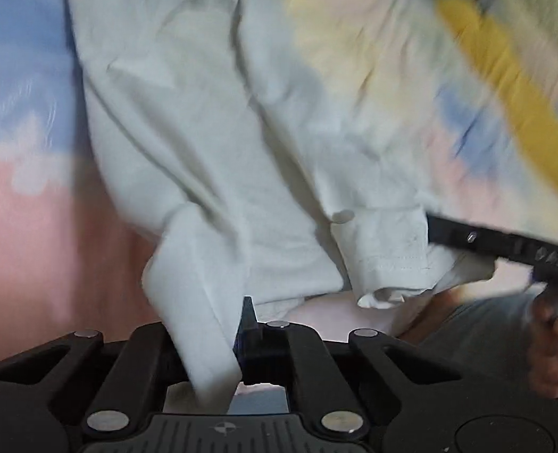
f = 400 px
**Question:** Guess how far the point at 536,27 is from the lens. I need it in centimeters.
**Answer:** 107.8 centimeters

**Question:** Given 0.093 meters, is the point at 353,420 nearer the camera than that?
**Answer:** Yes

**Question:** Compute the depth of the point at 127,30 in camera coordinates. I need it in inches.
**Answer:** 11.0 inches

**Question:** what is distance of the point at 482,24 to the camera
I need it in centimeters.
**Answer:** 108.4 centimeters

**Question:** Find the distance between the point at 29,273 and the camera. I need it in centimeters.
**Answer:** 19.7 centimeters

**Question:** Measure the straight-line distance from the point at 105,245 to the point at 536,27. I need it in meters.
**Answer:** 1.531 meters

